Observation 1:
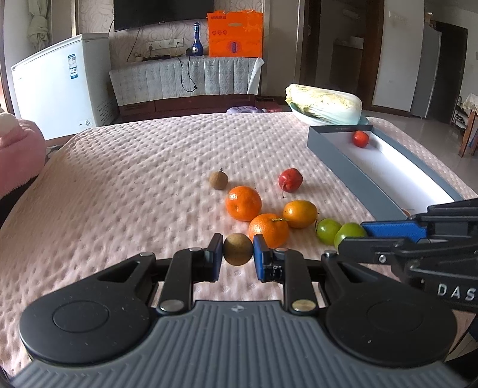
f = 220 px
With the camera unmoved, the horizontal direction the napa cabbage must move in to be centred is left.
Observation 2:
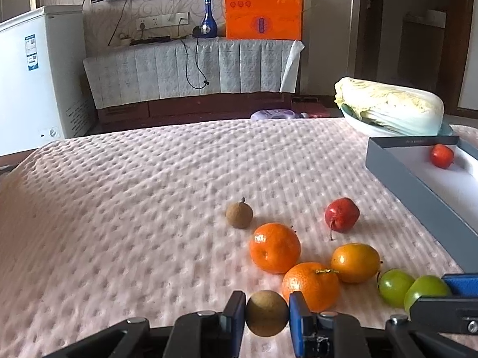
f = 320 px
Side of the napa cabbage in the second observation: right.
